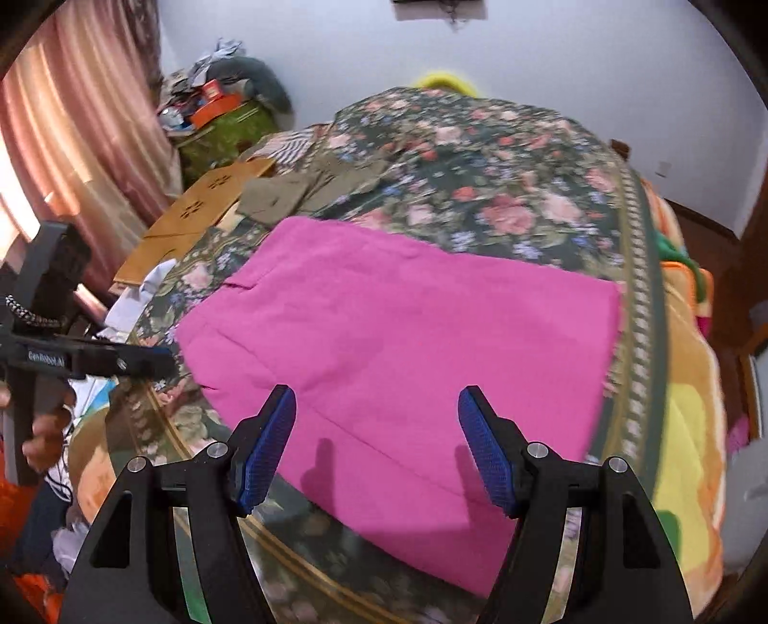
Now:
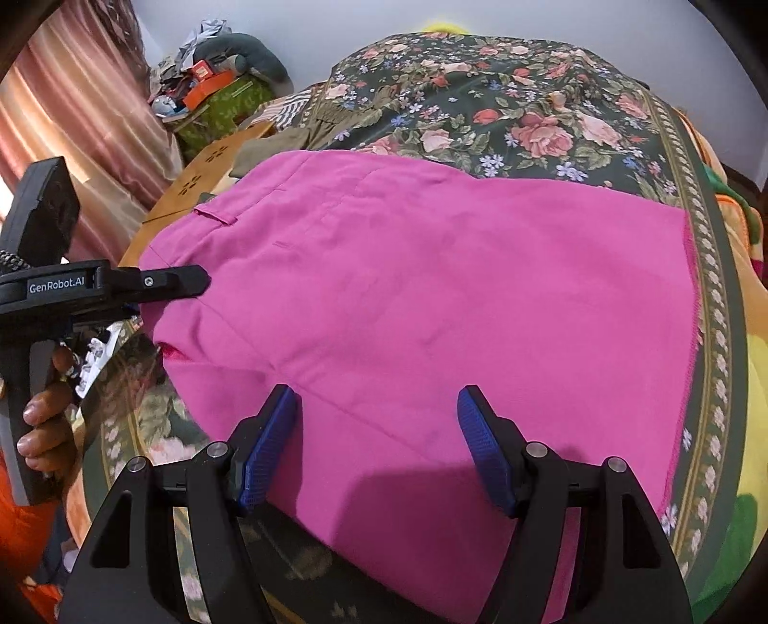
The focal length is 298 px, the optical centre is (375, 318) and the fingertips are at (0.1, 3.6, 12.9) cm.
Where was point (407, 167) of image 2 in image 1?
[391, 242]
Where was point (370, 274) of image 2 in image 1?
[361, 330]
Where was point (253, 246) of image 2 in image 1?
[267, 303]
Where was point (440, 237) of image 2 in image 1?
[416, 304]
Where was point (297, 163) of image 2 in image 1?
[300, 233]
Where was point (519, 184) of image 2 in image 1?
[481, 261]
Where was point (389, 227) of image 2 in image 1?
[374, 294]
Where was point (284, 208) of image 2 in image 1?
[291, 273]
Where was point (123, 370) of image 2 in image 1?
[146, 385]
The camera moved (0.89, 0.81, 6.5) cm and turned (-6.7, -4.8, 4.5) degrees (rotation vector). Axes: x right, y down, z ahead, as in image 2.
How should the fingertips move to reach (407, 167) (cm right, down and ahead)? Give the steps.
In image 1: (391, 242)
Lens distortion: too large to triangulate
Depth by eye ~ 20.7 cm
Right of the camera ~ 2.4 cm
Down from the camera ~ -11.6 cm
From the fingertips = (right, down, depth) - fingertips = (2.4, -11.6, 20.7) - (0.1, 3.6, 12.9) = (2.3, -15.2, 7.8) cm
Is that point where the fingertips would close? no
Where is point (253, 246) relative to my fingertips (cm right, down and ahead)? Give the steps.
In image 1: (267, 303)
Lens distortion: too large to triangulate
Depth by eye ~ 17.1 cm
Right of the camera ~ -7.6 cm
Down from the camera ~ -4.5 cm
From the fingertips = (right, down, depth) - fingertips = (-7.6, -4.5, 17.1) - (0.1, 3.6, 12.9) = (-7.7, -8.1, 4.2) cm
Is that point where the fingertips would close? no
